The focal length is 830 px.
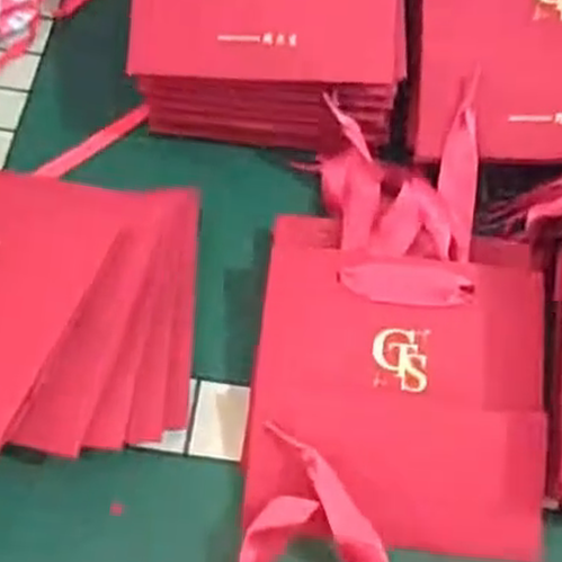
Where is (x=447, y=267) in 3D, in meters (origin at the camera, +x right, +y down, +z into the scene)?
(0.085, -0.007, 0.431)

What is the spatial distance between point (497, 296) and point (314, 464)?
12.5 centimetres

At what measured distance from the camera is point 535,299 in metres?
0.428

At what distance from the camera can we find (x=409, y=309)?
42.3 cm

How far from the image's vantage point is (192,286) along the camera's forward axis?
45.3cm

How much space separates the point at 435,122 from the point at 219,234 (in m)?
0.136

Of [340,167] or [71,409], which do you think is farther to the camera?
[340,167]

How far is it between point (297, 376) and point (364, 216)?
9.5 cm

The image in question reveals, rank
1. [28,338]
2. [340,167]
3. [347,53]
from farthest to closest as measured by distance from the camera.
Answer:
[340,167], [347,53], [28,338]

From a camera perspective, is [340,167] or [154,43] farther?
[340,167]

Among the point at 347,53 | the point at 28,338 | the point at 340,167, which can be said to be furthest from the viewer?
the point at 340,167

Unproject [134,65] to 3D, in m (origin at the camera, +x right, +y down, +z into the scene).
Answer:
(-0.077, -0.114, 0.432)

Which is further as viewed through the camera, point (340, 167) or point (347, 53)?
point (340, 167)

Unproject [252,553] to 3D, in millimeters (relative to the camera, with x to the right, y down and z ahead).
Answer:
(-13, 122, 381)

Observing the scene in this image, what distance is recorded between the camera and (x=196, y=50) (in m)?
0.433

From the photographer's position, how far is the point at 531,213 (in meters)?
0.460

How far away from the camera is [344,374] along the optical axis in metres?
0.418

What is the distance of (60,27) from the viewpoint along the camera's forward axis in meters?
0.535

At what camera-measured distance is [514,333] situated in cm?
41.6

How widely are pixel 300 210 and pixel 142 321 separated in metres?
0.128

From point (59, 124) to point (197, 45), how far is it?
12.4cm

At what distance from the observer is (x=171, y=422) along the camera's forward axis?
0.421 meters

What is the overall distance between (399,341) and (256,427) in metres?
0.083
